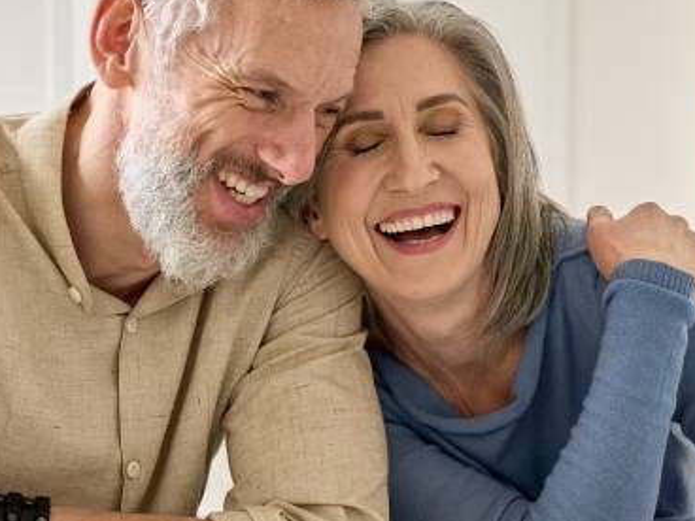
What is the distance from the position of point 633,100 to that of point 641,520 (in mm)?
7065

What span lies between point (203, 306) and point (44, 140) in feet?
0.70

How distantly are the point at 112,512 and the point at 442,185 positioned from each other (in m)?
0.44

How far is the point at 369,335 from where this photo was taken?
6.19 feet

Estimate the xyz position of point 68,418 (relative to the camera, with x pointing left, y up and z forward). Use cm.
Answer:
(25, -14, 170)

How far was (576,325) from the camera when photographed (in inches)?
73.9

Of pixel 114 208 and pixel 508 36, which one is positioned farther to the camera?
pixel 508 36

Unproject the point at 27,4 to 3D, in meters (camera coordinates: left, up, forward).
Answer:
(1.33, 1.07, 7.83)

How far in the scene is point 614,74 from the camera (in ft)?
28.0

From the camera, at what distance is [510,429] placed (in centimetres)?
184

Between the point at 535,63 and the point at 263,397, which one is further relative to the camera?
the point at 535,63

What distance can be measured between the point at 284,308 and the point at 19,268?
0.83 ft

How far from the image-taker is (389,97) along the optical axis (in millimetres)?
1799

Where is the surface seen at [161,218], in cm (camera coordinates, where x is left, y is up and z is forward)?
(16, 4, 166)

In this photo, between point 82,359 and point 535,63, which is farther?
point 535,63

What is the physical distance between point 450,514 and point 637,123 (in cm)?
702

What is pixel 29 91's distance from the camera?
7887 millimetres

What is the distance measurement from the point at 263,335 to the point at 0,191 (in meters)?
0.28

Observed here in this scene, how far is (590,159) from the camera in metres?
8.56

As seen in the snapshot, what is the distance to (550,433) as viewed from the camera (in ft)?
6.18

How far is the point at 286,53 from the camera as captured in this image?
1.63 metres
